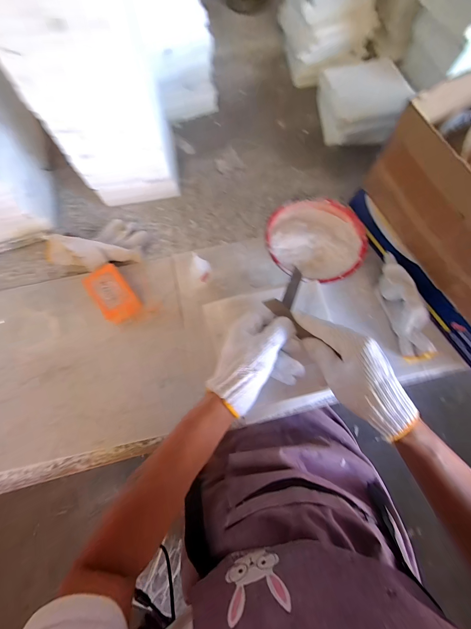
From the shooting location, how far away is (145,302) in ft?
1.496

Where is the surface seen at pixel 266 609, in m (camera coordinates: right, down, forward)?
(0.023, 0.216, 0.187)

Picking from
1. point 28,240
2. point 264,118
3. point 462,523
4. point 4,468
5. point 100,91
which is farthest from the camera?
point 264,118

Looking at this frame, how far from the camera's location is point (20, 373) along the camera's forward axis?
419mm

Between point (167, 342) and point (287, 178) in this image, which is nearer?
point (167, 342)

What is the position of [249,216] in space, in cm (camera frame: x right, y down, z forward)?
(2.8, -20.0, 52.3)

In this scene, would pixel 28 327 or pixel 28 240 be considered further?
pixel 28 240

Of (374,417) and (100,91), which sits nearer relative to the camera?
(374,417)

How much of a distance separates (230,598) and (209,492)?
20.1 cm

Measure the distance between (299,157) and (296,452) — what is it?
1.941 feet

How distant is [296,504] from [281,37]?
3.277 ft

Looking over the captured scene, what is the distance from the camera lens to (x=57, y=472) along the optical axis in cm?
39.2

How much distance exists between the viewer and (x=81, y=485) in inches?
45.48

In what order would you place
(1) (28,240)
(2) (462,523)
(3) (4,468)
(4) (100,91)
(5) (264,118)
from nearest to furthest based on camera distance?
(2) (462,523), (4) (100,91), (3) (4,468), (1) (28,240), (5) (264,118)

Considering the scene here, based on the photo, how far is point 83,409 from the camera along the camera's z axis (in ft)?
1.320

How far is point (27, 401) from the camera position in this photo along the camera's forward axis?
1.330 feet

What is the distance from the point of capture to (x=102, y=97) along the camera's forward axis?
0.357m

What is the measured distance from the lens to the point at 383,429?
253 mm

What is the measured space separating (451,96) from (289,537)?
1.986ft

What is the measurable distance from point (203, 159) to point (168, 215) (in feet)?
0.538

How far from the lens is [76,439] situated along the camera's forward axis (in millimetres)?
393

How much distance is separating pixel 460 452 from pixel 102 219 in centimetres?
146.8

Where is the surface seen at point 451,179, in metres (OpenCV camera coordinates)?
(0.253, -0.158, 0.300)
